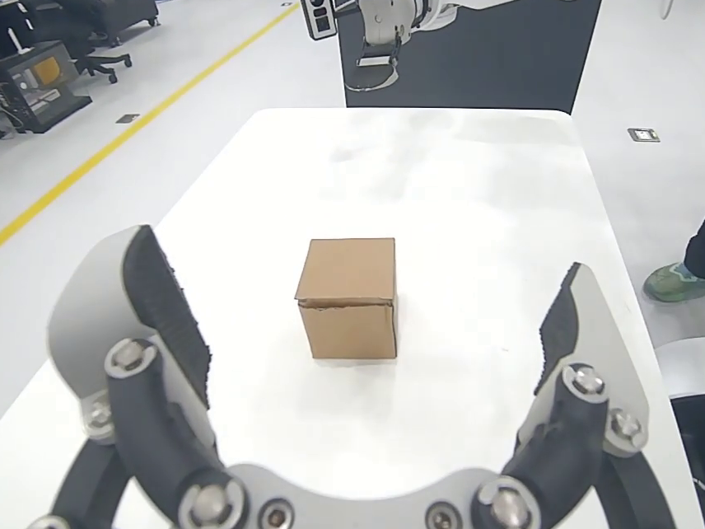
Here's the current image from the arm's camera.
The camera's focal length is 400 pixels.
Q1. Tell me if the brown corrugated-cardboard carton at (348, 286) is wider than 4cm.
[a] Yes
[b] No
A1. [a] Yes

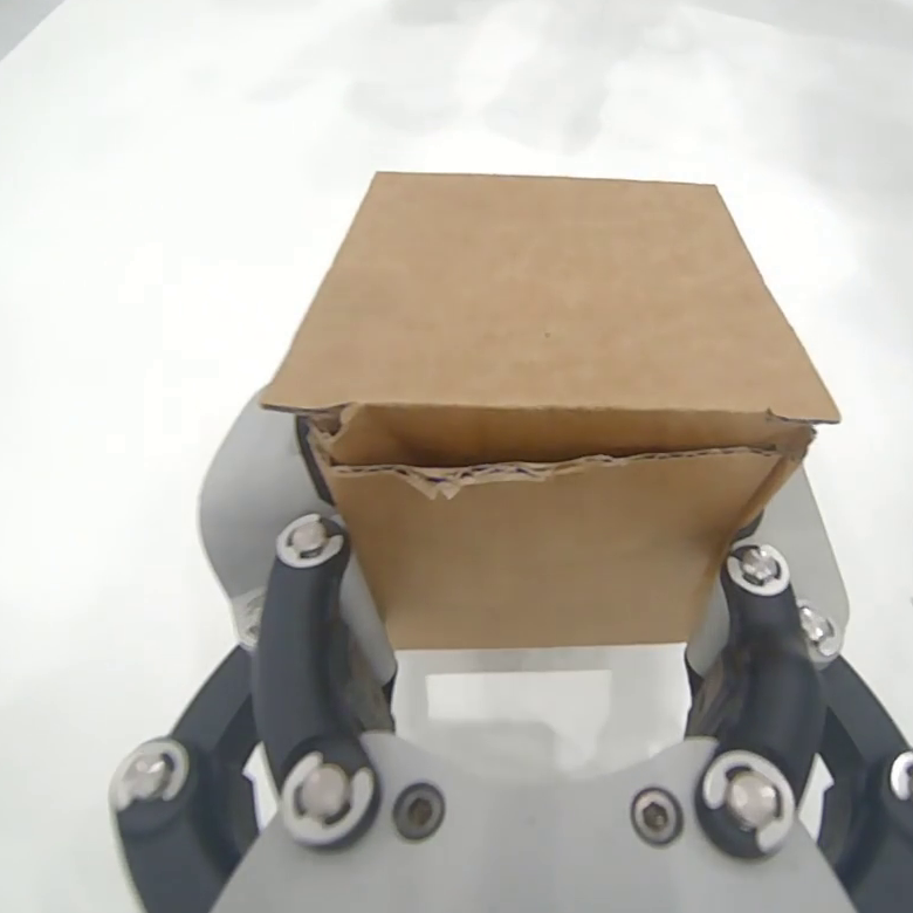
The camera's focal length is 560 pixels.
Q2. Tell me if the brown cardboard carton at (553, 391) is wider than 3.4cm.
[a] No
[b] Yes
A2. [b] Yes

